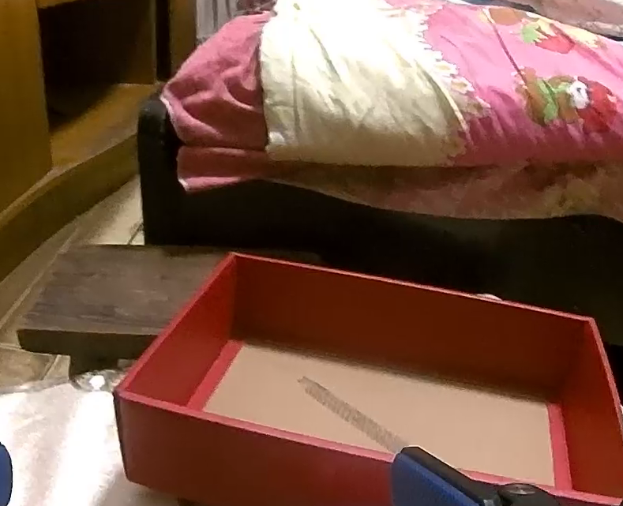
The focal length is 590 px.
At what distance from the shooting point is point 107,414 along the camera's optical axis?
1.229ft

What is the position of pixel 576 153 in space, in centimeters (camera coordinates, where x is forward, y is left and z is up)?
(52.7, -25.8, 10.0)

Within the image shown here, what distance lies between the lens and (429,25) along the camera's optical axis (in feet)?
2.02

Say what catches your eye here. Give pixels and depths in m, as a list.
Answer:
- dark wooden bench (121, 297): 0.510 m
- empty red box (365, 466): 0.270 m
- bed (482, 115): 0.520 m

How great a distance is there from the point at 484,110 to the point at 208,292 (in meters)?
0.30

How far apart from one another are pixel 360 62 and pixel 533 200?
216mm

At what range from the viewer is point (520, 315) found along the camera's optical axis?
1.350ft

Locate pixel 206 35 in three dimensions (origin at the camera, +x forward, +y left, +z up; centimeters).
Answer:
(260.6, 45.6, 102.7)

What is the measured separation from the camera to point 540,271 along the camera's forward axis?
24.01 inches

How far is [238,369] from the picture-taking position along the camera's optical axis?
0.43m

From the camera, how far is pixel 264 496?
0.30m

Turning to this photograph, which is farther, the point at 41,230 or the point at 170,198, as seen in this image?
the point at 41,230

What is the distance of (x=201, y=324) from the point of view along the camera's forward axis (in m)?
0.40

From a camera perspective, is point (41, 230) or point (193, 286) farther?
point (41, 230)

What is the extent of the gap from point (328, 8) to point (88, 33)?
101.2cm

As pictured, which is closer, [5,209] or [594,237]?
[594,237]

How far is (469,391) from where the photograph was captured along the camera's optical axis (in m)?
0.42

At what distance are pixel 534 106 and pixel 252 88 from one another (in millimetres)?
271
